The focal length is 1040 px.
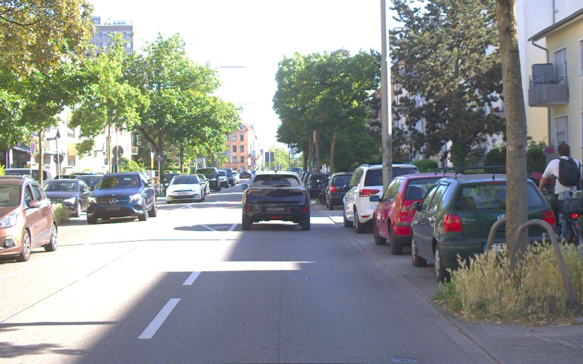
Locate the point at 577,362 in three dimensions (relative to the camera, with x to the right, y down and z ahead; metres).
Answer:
(2.26, 1.44, 8.18)

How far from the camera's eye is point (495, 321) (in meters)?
10.3

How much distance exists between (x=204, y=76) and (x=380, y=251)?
2205 inches

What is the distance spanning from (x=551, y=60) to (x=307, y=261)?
133 ft

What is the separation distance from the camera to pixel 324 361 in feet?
27.9

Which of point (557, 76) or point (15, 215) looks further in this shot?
point (557, 76)

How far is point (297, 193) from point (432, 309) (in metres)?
14.5

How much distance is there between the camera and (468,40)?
47706mm

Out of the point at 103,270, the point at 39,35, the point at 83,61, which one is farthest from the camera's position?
the point at 83,61

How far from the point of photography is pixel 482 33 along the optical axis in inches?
1842

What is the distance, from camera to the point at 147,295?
1302cm

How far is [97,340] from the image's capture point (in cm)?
943

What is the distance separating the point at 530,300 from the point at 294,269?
6424mm

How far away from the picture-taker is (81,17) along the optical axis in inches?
1038

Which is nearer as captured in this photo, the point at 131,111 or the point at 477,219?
the point at 477,219

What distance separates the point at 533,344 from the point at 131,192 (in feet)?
83.0

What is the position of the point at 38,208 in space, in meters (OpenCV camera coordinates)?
(-4.58, 0.55, 19.00)

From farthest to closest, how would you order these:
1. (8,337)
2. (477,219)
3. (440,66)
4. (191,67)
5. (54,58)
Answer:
(191,67)
(440,66)
(54,58)
(477,219)
(8,337)

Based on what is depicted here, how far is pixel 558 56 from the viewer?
166ft

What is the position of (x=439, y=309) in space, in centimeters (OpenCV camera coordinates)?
(168, 146, 1161)

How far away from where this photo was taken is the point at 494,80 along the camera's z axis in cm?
4560

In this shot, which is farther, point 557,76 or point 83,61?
point 557,76

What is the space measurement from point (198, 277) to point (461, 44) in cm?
3590
